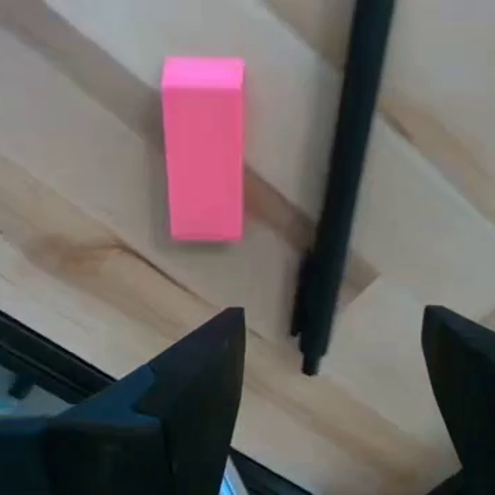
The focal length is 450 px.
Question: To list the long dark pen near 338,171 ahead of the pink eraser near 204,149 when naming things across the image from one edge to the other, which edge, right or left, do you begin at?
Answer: right

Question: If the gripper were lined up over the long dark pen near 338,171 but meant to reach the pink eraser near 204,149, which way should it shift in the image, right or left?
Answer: left

